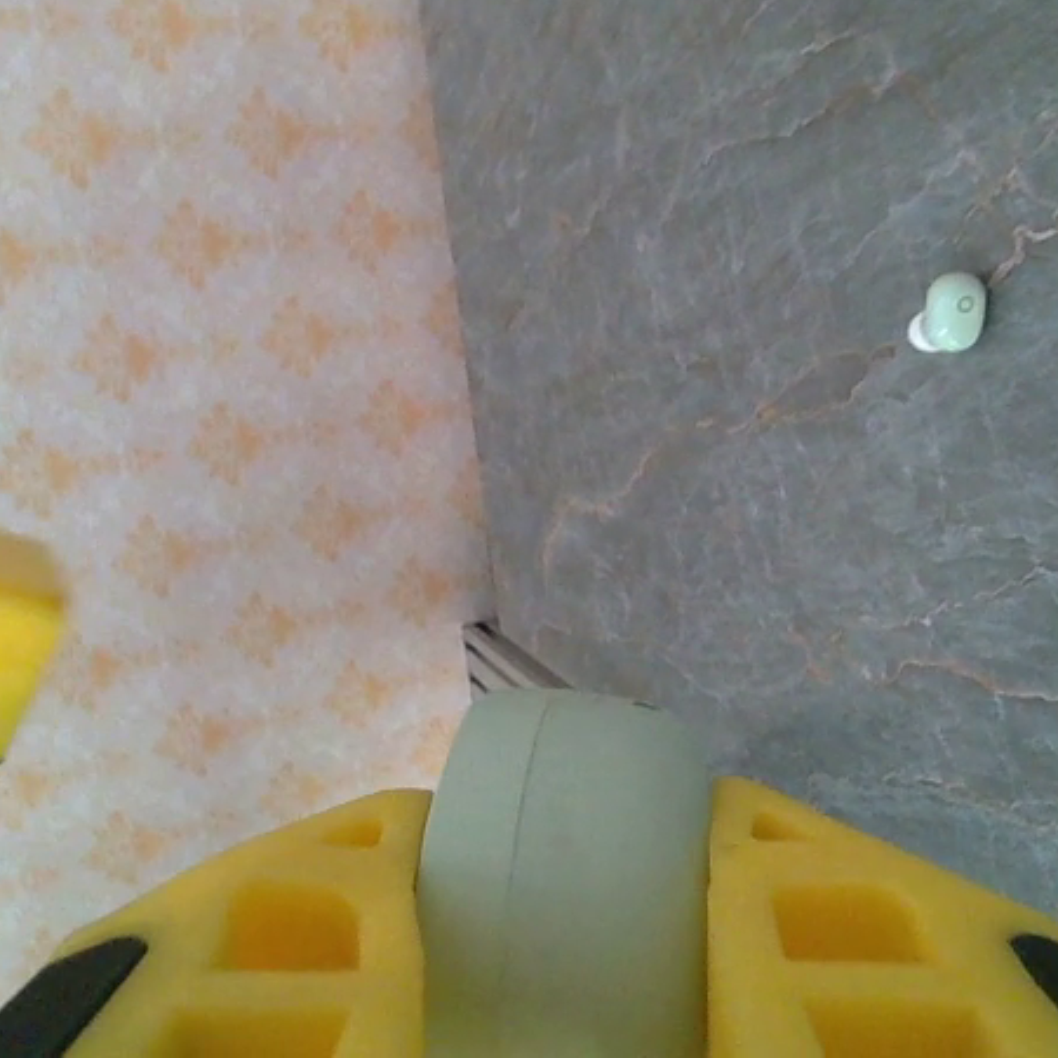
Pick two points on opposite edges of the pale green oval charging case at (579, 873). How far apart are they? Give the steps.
Real size ≈ 2.3 cm
Edges: (419, 873), (704, 873)
Size in pixels = 704 - 419 = 285 px
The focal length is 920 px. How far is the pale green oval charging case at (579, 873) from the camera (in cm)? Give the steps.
Distance = focal length * real size / size in pixels = 920 * 2.3 / 285 = 7.4 cm
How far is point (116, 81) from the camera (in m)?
0.603
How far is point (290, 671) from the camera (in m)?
0.712
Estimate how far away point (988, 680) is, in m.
0.278
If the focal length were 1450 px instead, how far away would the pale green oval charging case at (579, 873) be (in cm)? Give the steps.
Distance = focal length * real size / size in pixels = 1450 * 2.3 / 285 = 11.7 cm
